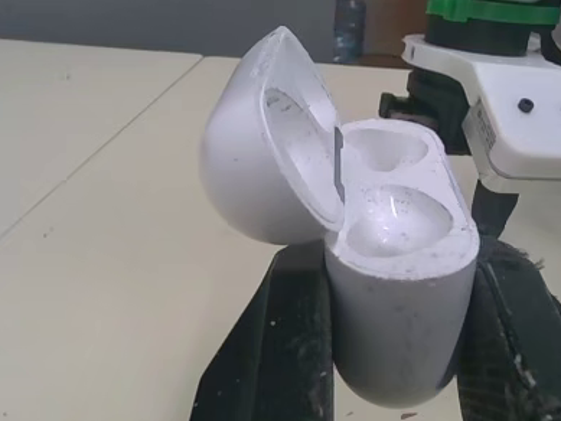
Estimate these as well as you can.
**How far does the spot at (397, 315) lie from the point of view of this shot? In cm, please. Round it. Tell me briefly.**
The spot at (397, 315) sits about 7 centimeters away.

**Which one is closer to the lens, the spot at (387, 124) or the spot at (485, 322), in this image? Tell me briefly.**
The spot at (485, 322) is closer to the camera.

**Please give distance of the spot at (303, 216) from the spot at (485, 322). In cm, please. Round it. Tell me briefly.**
About 3 centimeters.

**what is distance of the spot at (462, 216) to the camera
In cm, please. Round it. Tell me briefly.**
It's about 8 centimeters away.

**Along the viewing direction, how far away is the spot at (414, 362)? In cm, please. Round it. Tell me briefly.**
8 centimeters from the camera.

**What is the Euclidean distance between the spot at (387, 124) and the spot at (263, 358)? In cm, please. Round it. Tell me briefly.**
Straight line: 6 centimeters.

